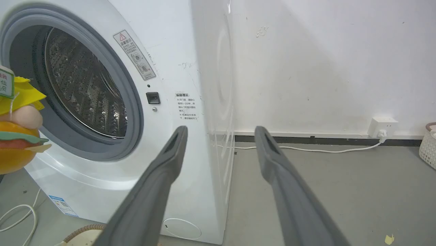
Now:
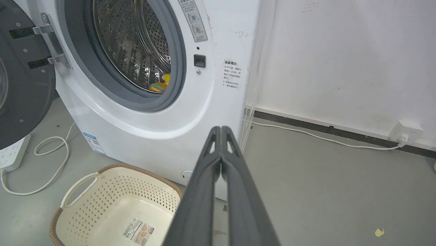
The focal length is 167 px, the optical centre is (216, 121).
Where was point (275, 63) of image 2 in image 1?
[243, 87]
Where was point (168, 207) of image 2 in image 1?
out of view
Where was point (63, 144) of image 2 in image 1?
[30, 212]
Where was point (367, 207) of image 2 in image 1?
[370, 214]
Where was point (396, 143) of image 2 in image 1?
[377, 140]
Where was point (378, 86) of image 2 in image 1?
[343, 90]
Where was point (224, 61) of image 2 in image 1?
[175, 94]
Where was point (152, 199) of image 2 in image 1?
out of view
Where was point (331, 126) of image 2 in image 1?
[312, 136]
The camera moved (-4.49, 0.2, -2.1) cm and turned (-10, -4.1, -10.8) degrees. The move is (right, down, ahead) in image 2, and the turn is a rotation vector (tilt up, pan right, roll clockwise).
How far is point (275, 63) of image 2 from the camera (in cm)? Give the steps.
Same point in image 1: (243, 87)
Lens distortion: small
Corrected for the turn = (243, 87) rotated by (10, 4.1, 10.8) degrees = (266, 62)
Disparity in x = 266 − 275 = -9 px, too small to triangulate
Estimated depth ≈ 74.9 cm
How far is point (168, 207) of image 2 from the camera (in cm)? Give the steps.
Same point in image 1: out of view, so can't triangulate
Estimated depth ≈ 54.0 cm
